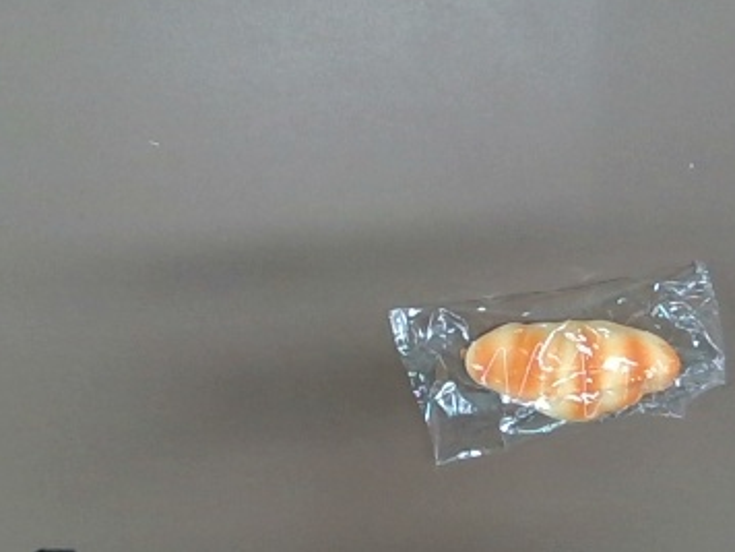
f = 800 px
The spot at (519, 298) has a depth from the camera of 50.3cm.
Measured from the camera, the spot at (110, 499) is 53.0cm away.
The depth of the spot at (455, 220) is 49.4cm.
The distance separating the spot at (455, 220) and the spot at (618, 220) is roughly 10.1cm.
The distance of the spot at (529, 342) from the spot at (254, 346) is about 17.1cm.
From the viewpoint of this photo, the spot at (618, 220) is 49.5cm away.
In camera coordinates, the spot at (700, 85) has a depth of 47.8cm.
